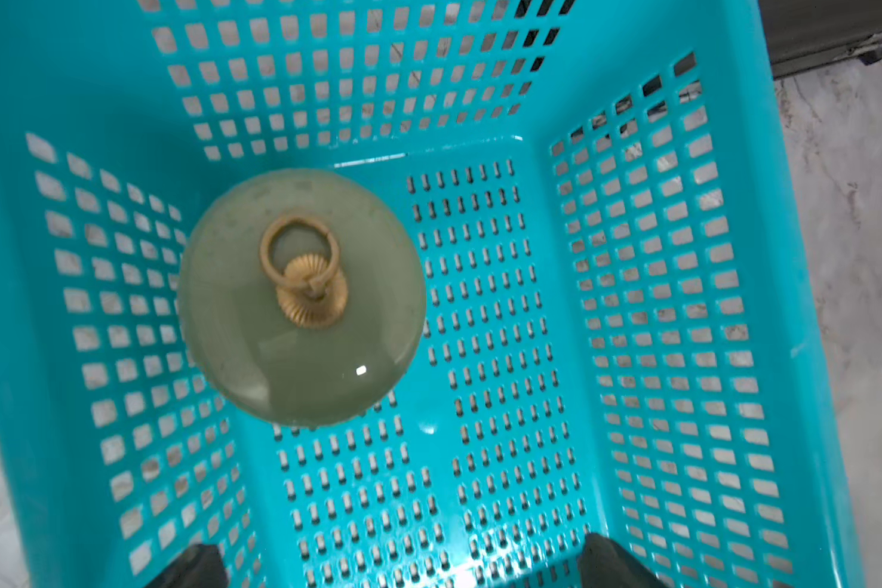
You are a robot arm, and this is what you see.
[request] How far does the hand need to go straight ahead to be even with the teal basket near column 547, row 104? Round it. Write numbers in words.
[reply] Seventeen centimetres.
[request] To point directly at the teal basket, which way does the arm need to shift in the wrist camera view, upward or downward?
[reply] Up.
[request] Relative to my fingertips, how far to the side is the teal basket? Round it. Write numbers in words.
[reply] Seven centimetres to the right.
